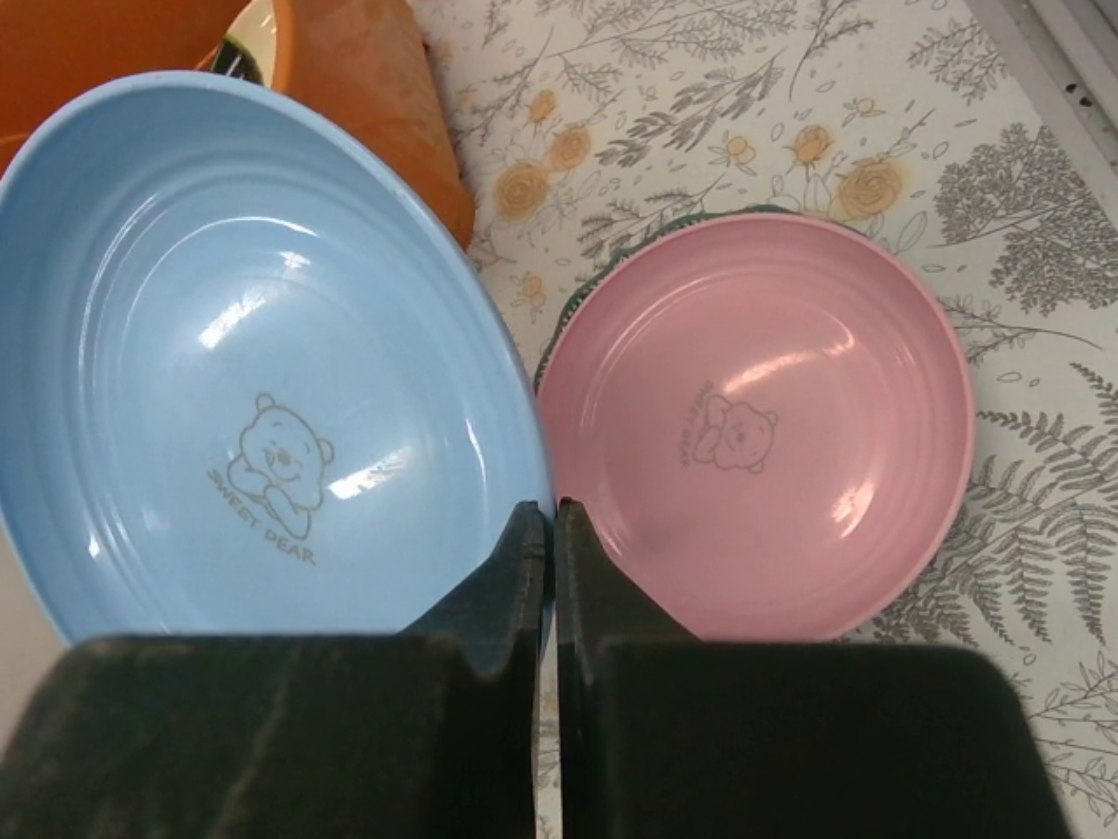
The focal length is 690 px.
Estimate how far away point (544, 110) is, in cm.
42.8
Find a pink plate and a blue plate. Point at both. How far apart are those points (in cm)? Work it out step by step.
Pink plate: pixel (759, 402), depth ≈ 31.4 cm
Blue plate: pixel (269, 427), depth ≈ 19.5 cm
Offset across the image ≈ 17.4 cm
Depth offset = 31.4 − 19.5 = 11.9 cm
Distance = √(offset across the image² + depth offset²) = √(17.4² + 11.9²) = 21.1 cm
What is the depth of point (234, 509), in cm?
20.8
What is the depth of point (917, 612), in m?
0.295
